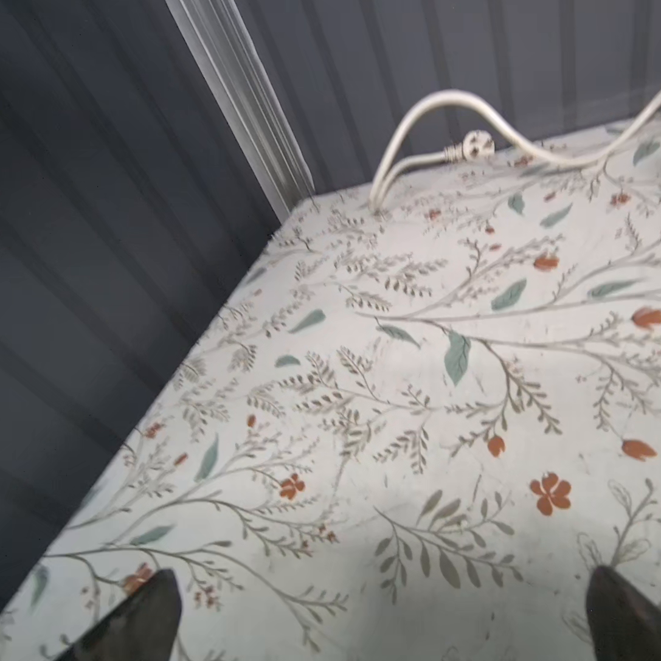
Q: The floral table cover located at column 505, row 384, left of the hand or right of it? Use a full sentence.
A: From the hand's current position, the floral table cover located at column 505, row 384 is to the right.
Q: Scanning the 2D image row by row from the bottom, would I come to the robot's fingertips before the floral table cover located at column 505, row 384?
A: Yes.
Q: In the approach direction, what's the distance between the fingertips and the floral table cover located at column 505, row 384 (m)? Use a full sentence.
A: The approach depth from the fingertips to the floral table cover located at column 505, row 384 is about 0.123 metres.
